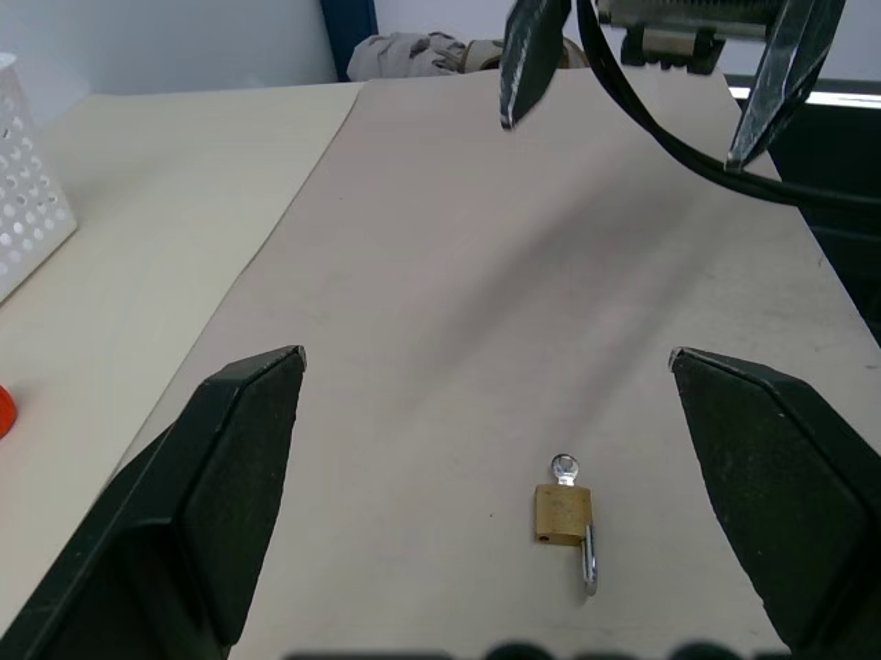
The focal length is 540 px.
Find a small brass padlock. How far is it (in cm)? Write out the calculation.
Pixel: (565, 514)
Endpoints: (536, 527), (593, 523)
Apparent size = sqrt((593 - 536)^2 + (527 - 523)^2) = 57 px
Actual size ≈ 2.3 cm
Distance = focal length * actual size / apparent size = 540 * 2.3 / 57 = 21.8 cm
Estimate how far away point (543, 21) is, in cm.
17.0
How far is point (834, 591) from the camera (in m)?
0.063
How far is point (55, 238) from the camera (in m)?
0.411
